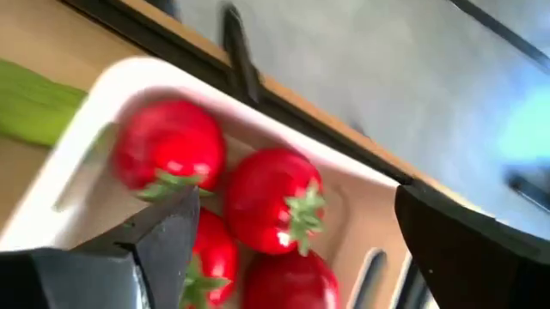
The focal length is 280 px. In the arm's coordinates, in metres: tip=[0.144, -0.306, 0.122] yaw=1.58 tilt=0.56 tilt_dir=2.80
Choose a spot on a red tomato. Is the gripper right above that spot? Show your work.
Red tomato: pixel (273, 202)
Going straight down, the gripper lands at: (269, 201)
Gap right in the picture ≈ 0.003 m
Gap up in the picture ≈ -0.001 m
Picture right, in the arm's axes = (cos(yaw), sin(yaw)) = (cos(1.58), sin(1.58)) = (-0.009, 1.000)
Picture up, in the arm's axes = (-sin(yaw), cos(yaw)) = (-1.000, -0.009)
Move = gap right × picture right + gap up × picture up = 0.003 × (-0.009, 1.000) + (-0.001) × (-1.000, -0.009) = (0.001, 0.003) m
Goal = tip + move = (0.144, -0.306) + (0.001, 0.003) = (0.145, -0.303) m
Length of the move = √(0.001² + 0.003²) = 0.003 m
Lined up (within 0.02 m)? 0.003 < 0.02, so yes
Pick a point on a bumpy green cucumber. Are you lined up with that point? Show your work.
Bumpy green cucumber: pixel (40, 102)
Going straight down, the gripper lands at: (269, 201)
Gap right in the picture ≈ -0.139 m
Gap up in the picture ≈ 0.058 m
Picture right, in the arm's axes = (cos(yaw), sin(yaw)) = (cos(1.58), sin(1.58)) = (-0.009, 1.000)
Picture up, in the arm's axes = (-sin(yaw), cos(yaw)) = (-1.000, -0.009)
Move = gap right × picture right + gap up × picture up = -0.139 × (-0.009, 1.000) + 0.058 × (-1.000, -0.009) = (-0.057, -0.140) m
Goal = tip + move = (0.144, -0.306) + (-0.057, -0.140) = (0.087, -0.446) m
Length of the move = √((-0.057)² + (-0.140)²) = 0.151 m
Lined up (within 0.02 m)? 0.151 ≥ 0.02, so no
